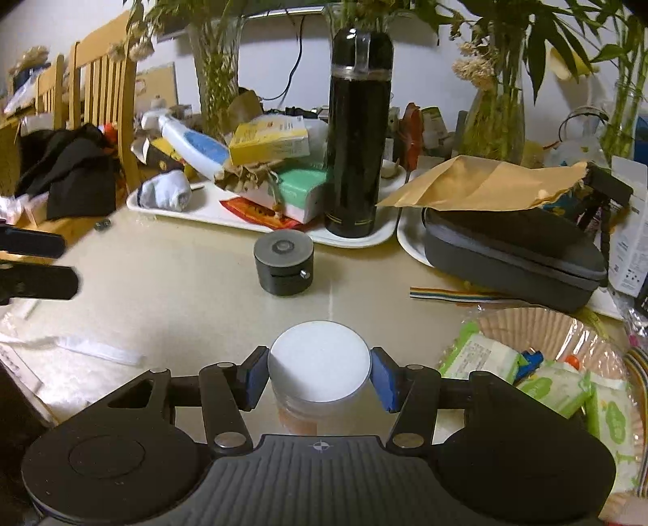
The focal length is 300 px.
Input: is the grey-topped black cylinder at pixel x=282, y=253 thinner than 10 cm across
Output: Yes
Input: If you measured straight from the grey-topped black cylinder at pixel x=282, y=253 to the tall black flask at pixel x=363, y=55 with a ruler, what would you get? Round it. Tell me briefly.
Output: Approximately 21 cm.
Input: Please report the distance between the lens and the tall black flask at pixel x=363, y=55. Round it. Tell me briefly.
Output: Looks like 22 cm.
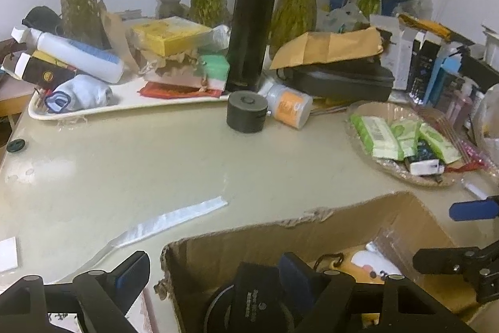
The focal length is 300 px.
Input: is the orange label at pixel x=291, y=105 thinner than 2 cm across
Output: No
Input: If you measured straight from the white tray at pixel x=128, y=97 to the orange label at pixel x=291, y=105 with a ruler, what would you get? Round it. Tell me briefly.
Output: Approximately 26 cm.
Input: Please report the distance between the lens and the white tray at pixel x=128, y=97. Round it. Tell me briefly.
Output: Looks like 46 cm.
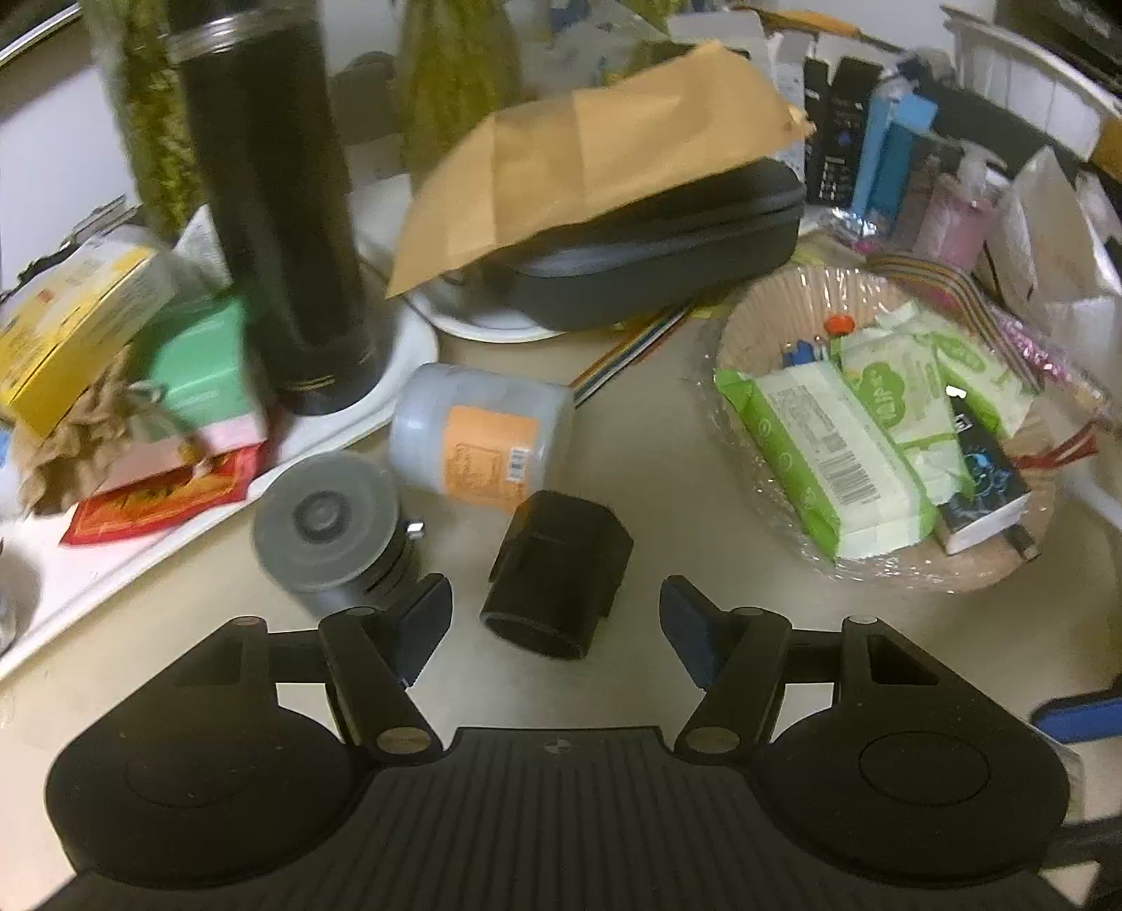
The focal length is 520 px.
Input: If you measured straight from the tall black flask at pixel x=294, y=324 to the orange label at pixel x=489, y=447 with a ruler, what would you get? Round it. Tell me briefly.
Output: Approximately 12 cm.
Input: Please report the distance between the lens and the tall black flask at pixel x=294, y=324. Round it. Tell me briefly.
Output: Looks like 21 cm.
